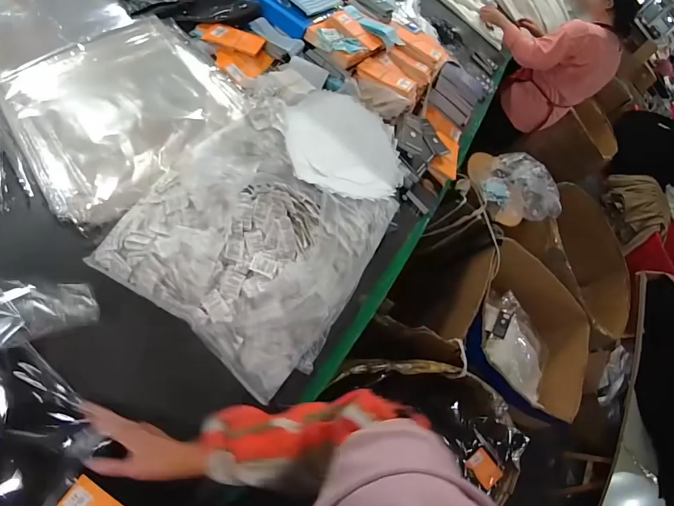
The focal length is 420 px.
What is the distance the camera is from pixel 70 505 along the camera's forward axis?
0.38 meters

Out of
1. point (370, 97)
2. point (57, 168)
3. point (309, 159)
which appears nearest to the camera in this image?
point (57, 168)

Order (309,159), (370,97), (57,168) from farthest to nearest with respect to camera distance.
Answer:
(370,97) > (309,159) > (57,168)

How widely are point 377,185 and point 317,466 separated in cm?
48.5

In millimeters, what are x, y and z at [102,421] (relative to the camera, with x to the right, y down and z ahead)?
(-276, 209, 421)

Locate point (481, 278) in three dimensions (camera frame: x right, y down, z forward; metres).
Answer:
(0.448, 0.075, 1.235)

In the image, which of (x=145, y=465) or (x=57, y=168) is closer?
(x=145, y=465)

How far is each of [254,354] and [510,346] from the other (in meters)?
0.94

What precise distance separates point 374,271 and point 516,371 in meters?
0.77

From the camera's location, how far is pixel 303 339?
2.063ft

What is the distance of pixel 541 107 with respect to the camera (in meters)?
1.52

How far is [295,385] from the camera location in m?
0.61

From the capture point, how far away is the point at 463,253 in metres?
1.31

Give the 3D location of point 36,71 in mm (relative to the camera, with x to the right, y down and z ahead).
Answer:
(-524, -336, 560)

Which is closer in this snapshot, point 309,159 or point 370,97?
point 309,159

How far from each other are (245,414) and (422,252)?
1102 mm

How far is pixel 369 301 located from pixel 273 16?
0.62m

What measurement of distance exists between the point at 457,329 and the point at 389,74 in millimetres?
709

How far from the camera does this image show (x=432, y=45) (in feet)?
3.20

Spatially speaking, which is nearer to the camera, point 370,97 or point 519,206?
point 370,97

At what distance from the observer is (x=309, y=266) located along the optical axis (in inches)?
24.11

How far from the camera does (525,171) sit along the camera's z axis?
134.3 cm

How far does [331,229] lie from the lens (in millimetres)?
621
